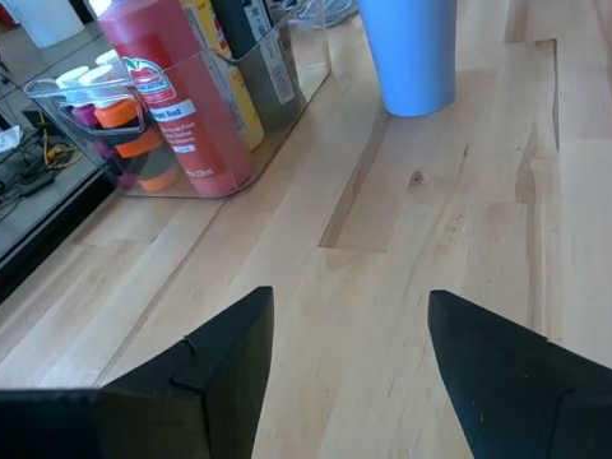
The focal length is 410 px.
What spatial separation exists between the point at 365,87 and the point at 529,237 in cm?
23.5

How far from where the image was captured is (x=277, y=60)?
0.34 meters

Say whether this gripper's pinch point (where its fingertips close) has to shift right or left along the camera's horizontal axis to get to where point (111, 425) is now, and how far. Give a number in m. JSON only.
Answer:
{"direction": "left", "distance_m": 0.030}

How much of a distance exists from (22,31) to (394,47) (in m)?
6.01

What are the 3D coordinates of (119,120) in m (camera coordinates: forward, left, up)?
(0.293, 0.131, 0.077)

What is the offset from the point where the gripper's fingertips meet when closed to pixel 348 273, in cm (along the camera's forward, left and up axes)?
(12.5, -1.2, -0.5)

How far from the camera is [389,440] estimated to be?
16.4 cm

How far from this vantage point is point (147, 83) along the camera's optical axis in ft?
0.83

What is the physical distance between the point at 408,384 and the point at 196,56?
0.23m

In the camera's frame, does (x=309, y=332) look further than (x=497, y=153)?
No

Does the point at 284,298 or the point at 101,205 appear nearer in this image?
the point at 284,298

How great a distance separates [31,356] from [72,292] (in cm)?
4.9

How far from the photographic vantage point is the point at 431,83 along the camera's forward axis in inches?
12.33

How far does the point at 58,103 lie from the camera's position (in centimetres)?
29.9

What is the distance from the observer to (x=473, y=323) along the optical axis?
8.2 centimetres

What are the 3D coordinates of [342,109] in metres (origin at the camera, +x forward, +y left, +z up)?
(0.377, -0.033, 0.110)

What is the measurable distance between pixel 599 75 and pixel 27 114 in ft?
11.91

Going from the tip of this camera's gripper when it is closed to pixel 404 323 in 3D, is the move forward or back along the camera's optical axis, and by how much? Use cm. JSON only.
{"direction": "forward", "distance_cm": 9.1}

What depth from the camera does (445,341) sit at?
0.09 meters

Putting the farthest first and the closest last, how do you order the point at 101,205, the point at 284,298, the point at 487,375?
the point at 101,205, the point at 284,298, the point at 487,375

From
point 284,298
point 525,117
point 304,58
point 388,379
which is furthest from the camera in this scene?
point 304,58

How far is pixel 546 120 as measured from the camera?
0.28 meters

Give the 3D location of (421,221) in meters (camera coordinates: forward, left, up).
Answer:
(0.246, -0.069, 0.005)

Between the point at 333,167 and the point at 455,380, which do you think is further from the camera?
the point at 333,167

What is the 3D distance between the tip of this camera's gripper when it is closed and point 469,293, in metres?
0.12

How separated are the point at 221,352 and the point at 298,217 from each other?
21.4 cm

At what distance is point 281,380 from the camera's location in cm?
19.7
